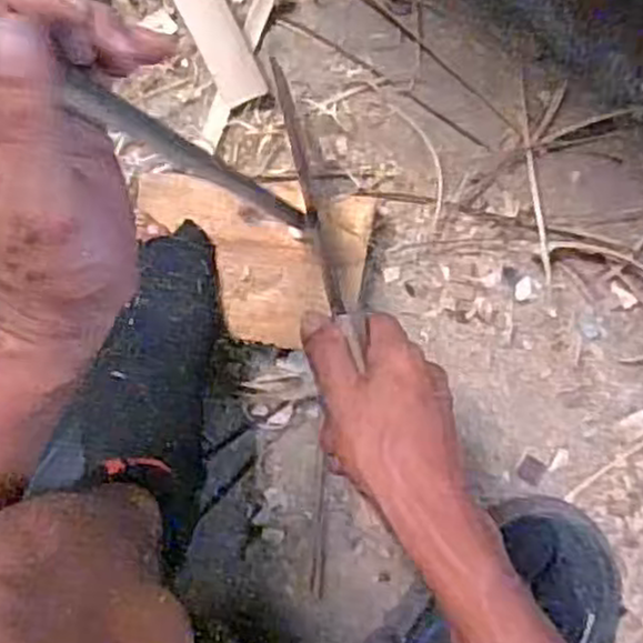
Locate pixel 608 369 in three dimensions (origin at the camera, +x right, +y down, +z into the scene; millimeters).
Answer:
(204, 31, 629)

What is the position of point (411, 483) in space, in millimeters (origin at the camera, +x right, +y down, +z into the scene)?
(44, 81, 439)

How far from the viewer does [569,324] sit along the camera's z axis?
2.043 feet

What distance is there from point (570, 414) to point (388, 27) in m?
0.31

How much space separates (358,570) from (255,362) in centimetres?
16.7

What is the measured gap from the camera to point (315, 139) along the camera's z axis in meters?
0.60

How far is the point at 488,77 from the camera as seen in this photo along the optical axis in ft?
1.97

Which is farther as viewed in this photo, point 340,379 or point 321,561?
point 321,561

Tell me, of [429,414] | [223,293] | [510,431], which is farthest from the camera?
[510,431]

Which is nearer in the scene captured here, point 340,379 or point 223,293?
point 340,379

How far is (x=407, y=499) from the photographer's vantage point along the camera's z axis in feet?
1.43

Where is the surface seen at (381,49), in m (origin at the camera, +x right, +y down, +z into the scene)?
(0.045, -0.205, 0.595)

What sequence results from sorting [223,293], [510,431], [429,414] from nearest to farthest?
[429,414] < [223,293] < [510,431]

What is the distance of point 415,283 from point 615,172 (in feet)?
0.54

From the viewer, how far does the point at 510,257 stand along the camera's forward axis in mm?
618

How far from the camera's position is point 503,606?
1.337ft

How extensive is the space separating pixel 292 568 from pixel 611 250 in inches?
12.90

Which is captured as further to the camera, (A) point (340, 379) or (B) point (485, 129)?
(B) point (485, 129)

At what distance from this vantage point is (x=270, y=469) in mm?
619

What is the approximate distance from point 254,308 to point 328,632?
0.793 feet

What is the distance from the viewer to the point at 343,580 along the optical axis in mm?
627

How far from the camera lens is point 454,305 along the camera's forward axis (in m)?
0.62

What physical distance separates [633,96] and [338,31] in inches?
8.61
